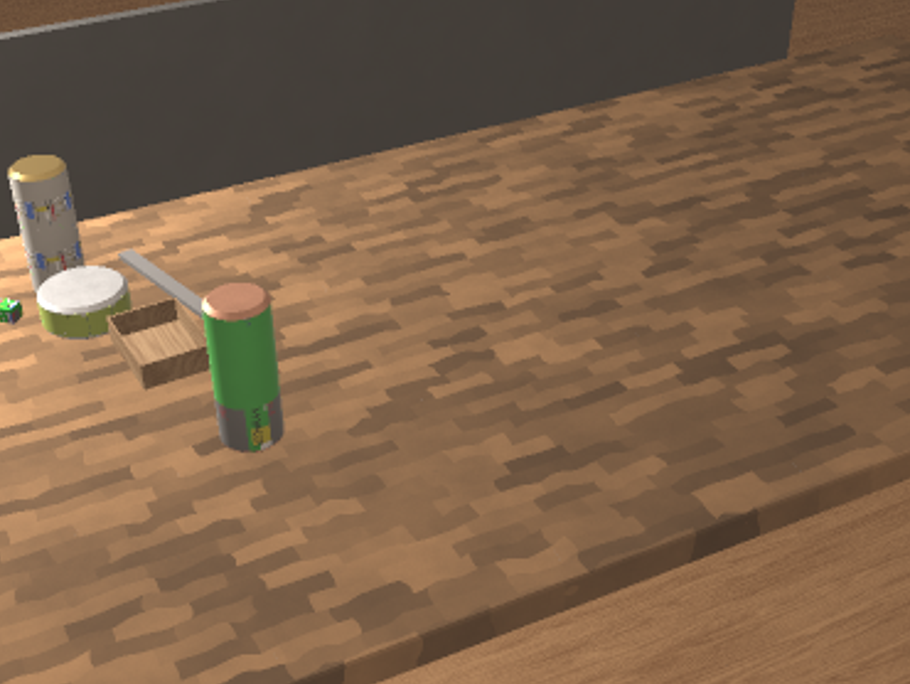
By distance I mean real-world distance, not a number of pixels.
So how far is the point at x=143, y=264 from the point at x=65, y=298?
12.8 cm
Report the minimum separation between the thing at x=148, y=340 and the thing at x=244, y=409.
8.5 cm
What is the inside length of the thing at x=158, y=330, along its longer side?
9.1 cm
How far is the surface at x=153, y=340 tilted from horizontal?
2°
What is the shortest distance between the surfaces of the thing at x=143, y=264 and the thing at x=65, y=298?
3.8 cm
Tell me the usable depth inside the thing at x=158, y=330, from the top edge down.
2.4 cm
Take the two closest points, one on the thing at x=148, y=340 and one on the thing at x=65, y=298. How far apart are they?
0.8 cm
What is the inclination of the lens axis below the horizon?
33°
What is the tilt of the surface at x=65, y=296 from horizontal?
2°
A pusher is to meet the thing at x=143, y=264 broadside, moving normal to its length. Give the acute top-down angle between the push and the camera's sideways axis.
41°
